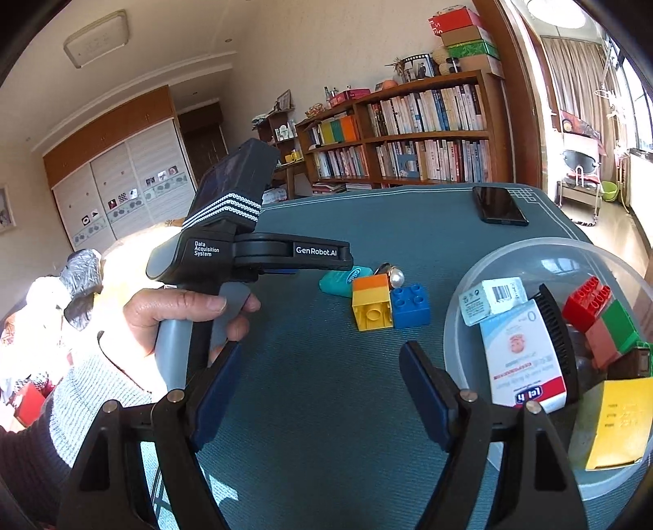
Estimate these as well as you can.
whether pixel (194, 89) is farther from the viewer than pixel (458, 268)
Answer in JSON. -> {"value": true}
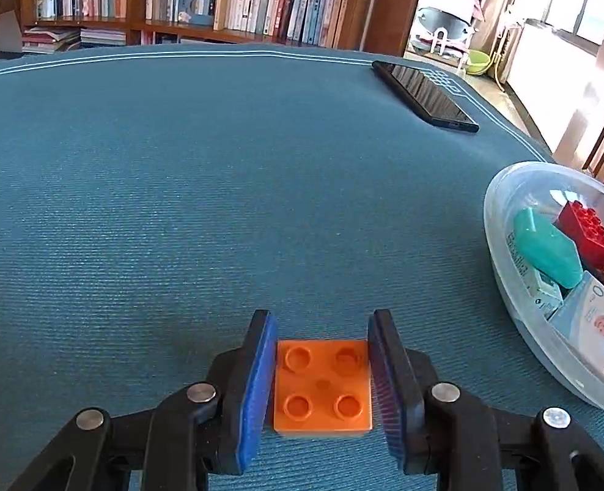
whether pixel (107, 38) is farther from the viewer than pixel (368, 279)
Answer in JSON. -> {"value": true}
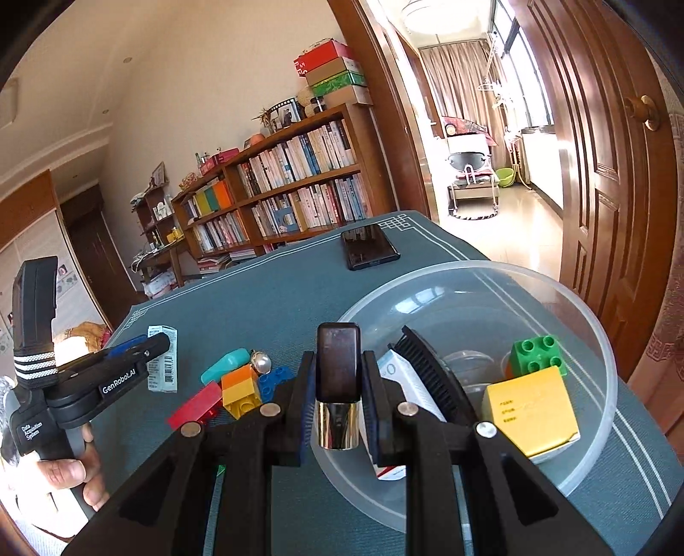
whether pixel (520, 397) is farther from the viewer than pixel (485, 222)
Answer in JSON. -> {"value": false}
